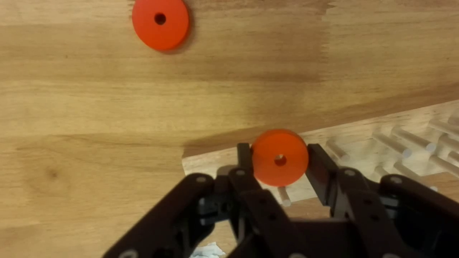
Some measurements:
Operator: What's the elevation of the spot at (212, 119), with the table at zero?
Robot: It's 0.000 m up.
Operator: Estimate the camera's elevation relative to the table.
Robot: It's 0.187 m up.
